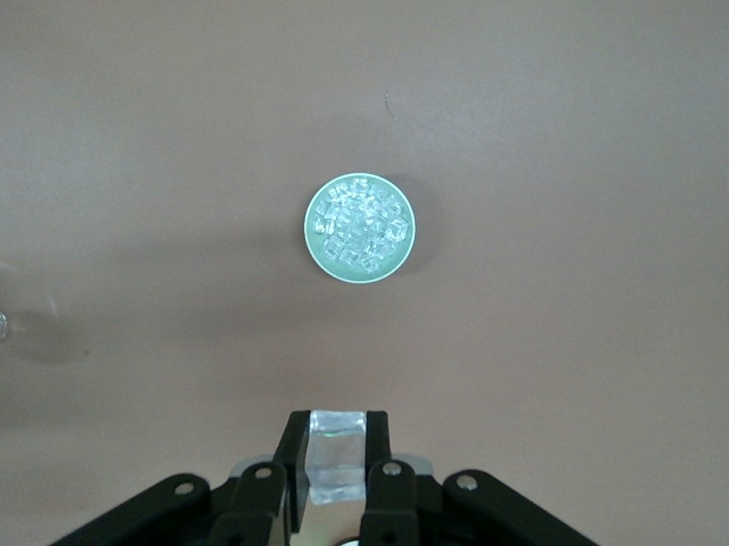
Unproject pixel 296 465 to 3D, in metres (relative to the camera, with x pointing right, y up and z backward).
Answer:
(-0.020, -0.055, -0.127)

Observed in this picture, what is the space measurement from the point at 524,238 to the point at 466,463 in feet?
1.148

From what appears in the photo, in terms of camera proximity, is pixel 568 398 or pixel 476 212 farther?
pixel 568 398

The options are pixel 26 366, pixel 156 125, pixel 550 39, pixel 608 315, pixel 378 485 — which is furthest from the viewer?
pixel 26 366

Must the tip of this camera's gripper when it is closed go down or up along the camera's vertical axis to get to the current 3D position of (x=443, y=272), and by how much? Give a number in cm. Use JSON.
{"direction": "up", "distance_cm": 6.3}

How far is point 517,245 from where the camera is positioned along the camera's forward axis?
0.582 metres

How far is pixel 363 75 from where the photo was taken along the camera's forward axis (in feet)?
1.760

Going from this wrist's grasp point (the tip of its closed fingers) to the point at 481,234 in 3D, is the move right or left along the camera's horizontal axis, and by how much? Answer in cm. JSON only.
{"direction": "right", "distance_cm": 16.1}

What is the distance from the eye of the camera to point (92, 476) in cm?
68.6

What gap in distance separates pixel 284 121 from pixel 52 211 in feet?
1.107

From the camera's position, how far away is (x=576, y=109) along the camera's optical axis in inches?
21.25

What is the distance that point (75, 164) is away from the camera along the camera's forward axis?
571 millimetres

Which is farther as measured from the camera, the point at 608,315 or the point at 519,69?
the point at 608,315

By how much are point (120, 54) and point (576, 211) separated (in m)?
0.607

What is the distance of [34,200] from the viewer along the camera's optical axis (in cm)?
58.4

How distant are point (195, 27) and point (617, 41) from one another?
507mm

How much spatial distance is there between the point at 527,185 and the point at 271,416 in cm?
48.5

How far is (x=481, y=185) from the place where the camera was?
565 millimetres

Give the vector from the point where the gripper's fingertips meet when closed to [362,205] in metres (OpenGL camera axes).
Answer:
(0.006, 0.146, -0.381)

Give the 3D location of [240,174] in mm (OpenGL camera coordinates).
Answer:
(-163, 130, -569)

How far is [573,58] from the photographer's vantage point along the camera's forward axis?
0.525 m

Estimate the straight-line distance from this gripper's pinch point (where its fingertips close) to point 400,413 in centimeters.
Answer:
50.7

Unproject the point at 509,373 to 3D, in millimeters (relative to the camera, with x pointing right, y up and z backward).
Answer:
(203, -141, -626)

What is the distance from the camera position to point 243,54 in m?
0.534

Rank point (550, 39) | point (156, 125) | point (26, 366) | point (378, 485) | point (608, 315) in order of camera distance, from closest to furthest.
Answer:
point (378, 485)
point (550, 39)
point (156, 125)
point (608, 315)
point (26, 366)

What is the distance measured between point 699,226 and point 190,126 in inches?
26.38

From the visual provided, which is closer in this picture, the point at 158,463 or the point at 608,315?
the point at 608,315
